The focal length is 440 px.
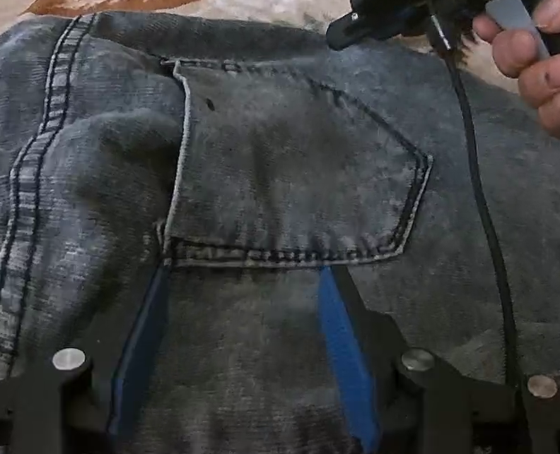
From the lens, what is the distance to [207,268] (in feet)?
0.434

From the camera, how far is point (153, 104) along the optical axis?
13.3 centimetres

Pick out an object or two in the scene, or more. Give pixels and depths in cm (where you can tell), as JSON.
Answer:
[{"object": "black cable", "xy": [481, 202]}, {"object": "back pocket", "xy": [297, 166], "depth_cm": 16.3}]

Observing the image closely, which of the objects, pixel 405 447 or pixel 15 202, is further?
pixel 15 202

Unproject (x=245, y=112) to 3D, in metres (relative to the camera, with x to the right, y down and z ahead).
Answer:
(-0.013, -0.043, 0.158)

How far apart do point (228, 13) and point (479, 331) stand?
0.243m

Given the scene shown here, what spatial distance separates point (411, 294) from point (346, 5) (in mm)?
242

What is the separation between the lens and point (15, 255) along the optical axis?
104 millimetres

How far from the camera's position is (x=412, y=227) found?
0.177 metres

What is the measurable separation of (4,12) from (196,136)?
0.703 ft

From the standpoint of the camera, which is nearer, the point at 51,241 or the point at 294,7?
the point at 51,241

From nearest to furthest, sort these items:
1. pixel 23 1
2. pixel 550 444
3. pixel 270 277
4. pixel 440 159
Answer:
1. pixel 550 444
2. pixel 270 277
3. pixel 440 159
4. pixel 23 1

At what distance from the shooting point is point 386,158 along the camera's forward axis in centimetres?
19.0

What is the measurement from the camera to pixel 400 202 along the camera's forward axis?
18.1 centimetres

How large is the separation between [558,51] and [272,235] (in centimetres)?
13.6

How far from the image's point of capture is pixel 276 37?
0.692 feet

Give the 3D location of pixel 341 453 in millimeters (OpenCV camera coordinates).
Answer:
(16, 57, 98)

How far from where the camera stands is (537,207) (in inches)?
8.19
